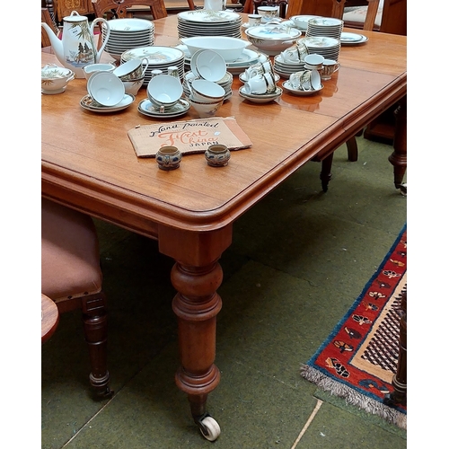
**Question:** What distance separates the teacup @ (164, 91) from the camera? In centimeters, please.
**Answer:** Around 219.6 centimeters.

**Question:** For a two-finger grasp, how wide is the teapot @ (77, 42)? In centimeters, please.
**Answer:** Somewhere near 19.7 centimeters.

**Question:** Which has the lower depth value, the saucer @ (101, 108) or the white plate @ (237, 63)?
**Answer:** The saucer is closer.

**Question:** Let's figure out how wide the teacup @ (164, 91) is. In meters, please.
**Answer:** Around 0.094 meters across.

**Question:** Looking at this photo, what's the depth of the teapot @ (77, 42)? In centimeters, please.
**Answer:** 234.1 centimeters.

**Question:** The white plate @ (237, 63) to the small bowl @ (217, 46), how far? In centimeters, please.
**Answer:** ~9.5 centimeters

